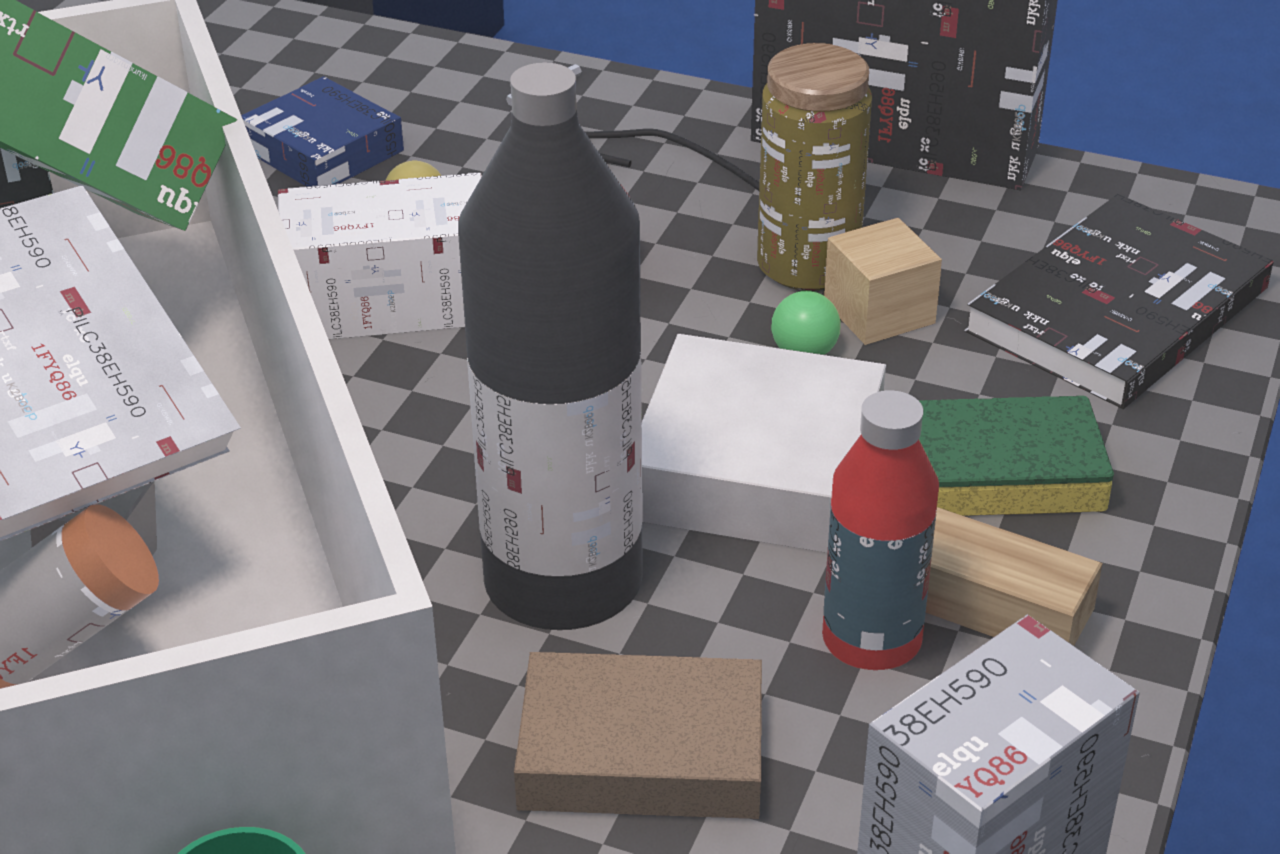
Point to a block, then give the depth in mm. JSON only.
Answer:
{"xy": [1007, 579], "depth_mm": 1097}

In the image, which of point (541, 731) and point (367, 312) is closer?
point (541, 731)

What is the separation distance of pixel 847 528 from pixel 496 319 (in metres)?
0.206

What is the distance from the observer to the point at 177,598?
113.8 cm

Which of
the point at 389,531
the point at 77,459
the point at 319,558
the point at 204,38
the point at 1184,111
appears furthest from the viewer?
the point at 1184,111

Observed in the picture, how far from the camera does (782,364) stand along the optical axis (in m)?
1.232

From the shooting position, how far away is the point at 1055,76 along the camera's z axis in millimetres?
3271

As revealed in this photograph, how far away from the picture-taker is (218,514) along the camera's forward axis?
1191 mm

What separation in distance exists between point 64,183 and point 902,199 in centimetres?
56.5

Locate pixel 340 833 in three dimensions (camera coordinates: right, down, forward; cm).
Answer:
(-13.8, 18.7, 96.0)

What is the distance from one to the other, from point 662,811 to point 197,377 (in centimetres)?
32.5

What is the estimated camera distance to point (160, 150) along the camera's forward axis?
118.2 centimetres

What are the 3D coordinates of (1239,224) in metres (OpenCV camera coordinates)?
(0.407, -0.138, 1.419)

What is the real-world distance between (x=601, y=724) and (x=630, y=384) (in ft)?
0.555

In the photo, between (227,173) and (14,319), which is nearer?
(14,319)

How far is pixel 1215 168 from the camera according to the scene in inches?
120.47

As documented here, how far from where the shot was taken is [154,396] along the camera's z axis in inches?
41.70

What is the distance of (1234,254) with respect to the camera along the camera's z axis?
1.354 m
